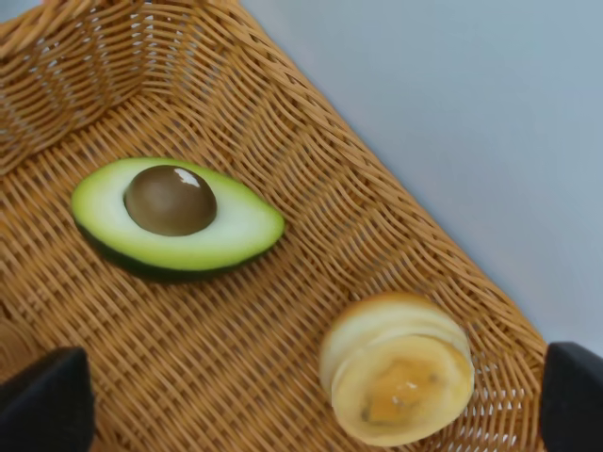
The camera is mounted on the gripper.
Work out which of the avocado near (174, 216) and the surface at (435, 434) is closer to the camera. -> The avocado near (174, 216).
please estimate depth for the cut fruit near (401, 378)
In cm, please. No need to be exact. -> Around 23 cm.
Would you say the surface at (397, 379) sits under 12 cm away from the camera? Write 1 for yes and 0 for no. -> 0
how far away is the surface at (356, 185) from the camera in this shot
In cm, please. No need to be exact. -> Around 27 cm.
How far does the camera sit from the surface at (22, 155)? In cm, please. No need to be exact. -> Around 26 cm.
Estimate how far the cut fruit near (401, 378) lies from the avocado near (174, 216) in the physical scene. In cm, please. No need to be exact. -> Around 11 cm.
